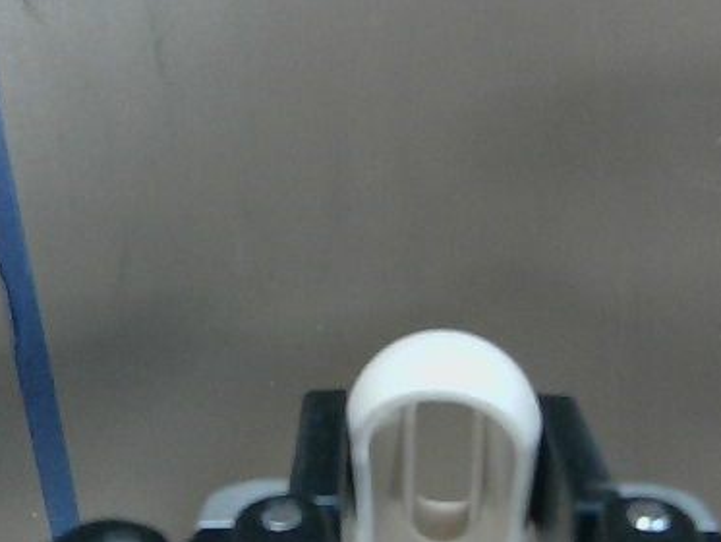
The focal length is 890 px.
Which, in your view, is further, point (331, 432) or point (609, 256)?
point (609, 256)

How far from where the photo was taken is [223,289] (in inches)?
9.45

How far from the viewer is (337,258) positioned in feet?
0.77

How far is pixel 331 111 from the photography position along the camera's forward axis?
223 mm

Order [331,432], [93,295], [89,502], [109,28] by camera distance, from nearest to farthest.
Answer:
[331,432] < [109,28] < [93,295] < [89,502]

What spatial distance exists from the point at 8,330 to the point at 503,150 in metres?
0.14

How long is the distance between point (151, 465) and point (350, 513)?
0.14 m

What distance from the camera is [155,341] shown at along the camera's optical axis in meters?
0.25

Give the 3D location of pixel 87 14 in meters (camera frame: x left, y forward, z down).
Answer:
(0.067, 0.220, -0.063)

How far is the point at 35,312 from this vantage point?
0.807 ft

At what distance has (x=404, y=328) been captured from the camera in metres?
0.24

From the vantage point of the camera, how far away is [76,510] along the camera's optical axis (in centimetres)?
26.5

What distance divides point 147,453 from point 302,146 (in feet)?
0.33

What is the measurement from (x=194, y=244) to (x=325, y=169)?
0.04 metres

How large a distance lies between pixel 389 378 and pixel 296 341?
3.93 inches

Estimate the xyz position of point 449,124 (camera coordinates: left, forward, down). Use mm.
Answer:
(-22, 222, -37)

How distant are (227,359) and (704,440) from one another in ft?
0.43

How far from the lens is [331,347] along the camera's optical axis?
243 mm

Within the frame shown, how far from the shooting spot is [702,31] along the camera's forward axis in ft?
0.69

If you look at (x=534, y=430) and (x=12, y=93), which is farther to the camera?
(x=12, y=93)

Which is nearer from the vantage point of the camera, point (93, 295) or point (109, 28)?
point (109, 28)

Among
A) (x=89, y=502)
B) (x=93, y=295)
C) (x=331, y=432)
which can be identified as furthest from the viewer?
(x=89, y=502)

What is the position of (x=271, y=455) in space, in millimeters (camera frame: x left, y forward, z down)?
(25, 255, 52)
